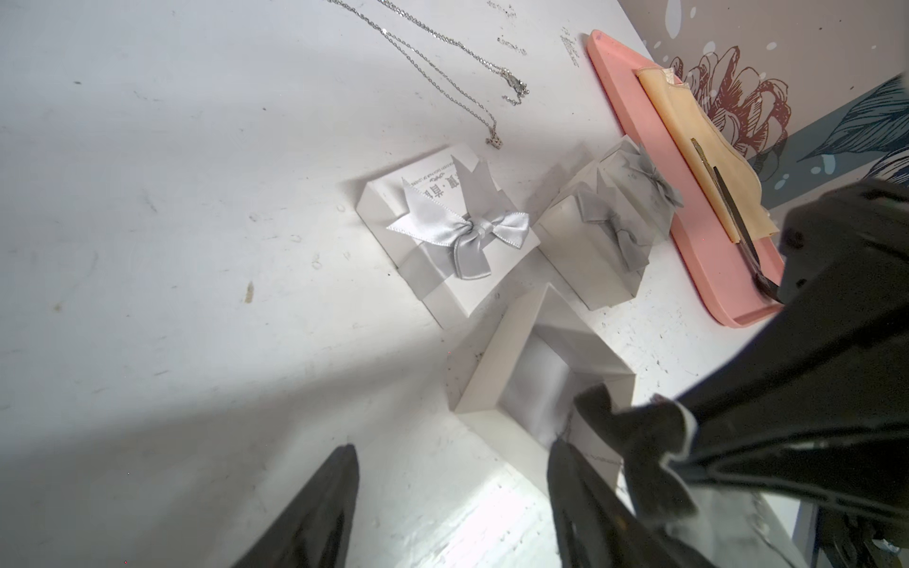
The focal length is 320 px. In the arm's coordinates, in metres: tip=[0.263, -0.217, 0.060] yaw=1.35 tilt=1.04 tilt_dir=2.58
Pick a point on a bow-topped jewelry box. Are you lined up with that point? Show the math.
Bow-topped jewelry box: at (446, 223)
Going straight down, the gripper lands at: (394, 457)
Gap right in the picture ~ 0.008 m
Gap up in the picture ~ 0.094 m
Picture right, in the arm's axes = (cos(yaw), sin(yaw)) = (cos(1.35), sin(1.35)) = (0.219, 0.976)
Picture up, in the arm's axes = (-sin(yaw), cos(yaw)) = (-0.976, 0.219)
Move = gap right * picture right + gap up * picture up = 0.008 * (0.219, 0.976) + 0.094 * (-0.976, 0.219) = (-0.090, 0.028) m
Target = tip + move = (0.263, -0.217) + (-0.090, 0.028) = (0.173, -0.189) m
Length of the move = sqrt((-0.090)**2 + 0.028**2) = 0.094 m
Lined up (within 0.02 m)? 0.094 >= 0.02, so no
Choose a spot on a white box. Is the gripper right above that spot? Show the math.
White box: at (547, 358)
Going straight down, the gripper lands at: (394, 457)
Gap right in the picture ~ 0.093 m
Gap up in the picture ~ 0.050 m
Picture right, in the arm's axes = (cos(yaw), sin(yaw)) = (cos(1.35), sin(1.35)) = (0.219, 0.976)
Picture up, in the arm's axes = (-sin(yaw), cos(yaw)) = (-0.976, 0.219)
Move = gap right * picture right + gap up * picture up = 0.093 * (0.219, 0.976) + 0.050 * (-0.976, 0.219) = (-0.028, 0.102) m
Target = tip + move = (0.263, -0.217) + (-0.028, 0.102) = (0.235, -0.115) m
Length of the move = sqrt((-0.028)**2 + 0.102**2) = 0.106 m
Lined up (within 0.02 m)? 0.106 >= 0.02, so no
